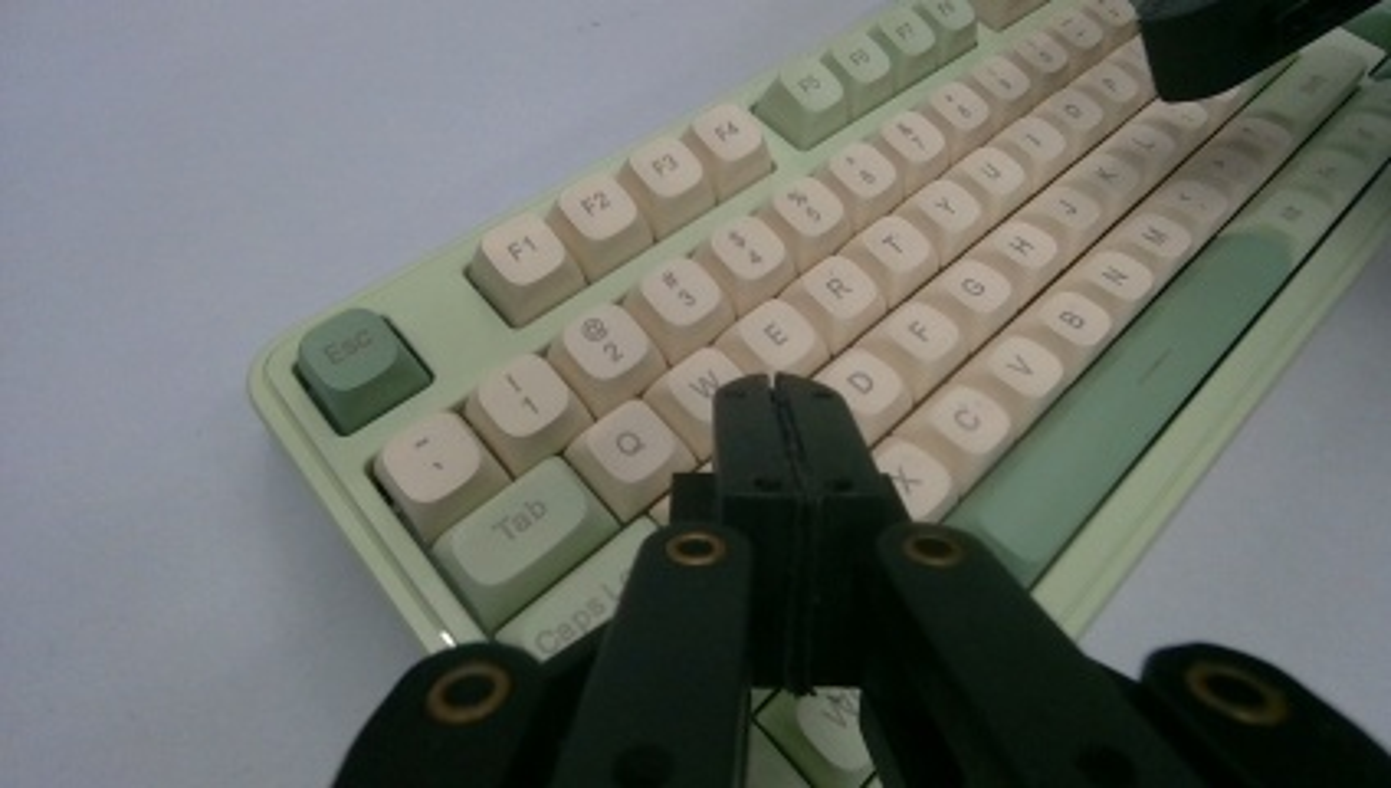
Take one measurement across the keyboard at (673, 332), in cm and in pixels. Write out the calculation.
Actual size ≈ 23.7 cm
Edge pixels: (265, 353), (1330, 300)
Size in pixels = √((1330 - 265)² + (353 - 300)²) = 1066 px
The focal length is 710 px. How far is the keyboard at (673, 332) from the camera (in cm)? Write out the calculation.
Depth = focal length × actual size / size in pixels = 710 × 23.7 / 1066 = 15.8 cm
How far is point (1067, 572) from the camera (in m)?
0.128
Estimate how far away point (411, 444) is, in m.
0.122
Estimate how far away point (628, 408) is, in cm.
13.2
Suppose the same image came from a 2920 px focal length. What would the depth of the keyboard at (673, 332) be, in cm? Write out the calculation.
Depth = focal length × actual size / size in pixels = 2920 × 23.7 / 1066 = 64.9 cm
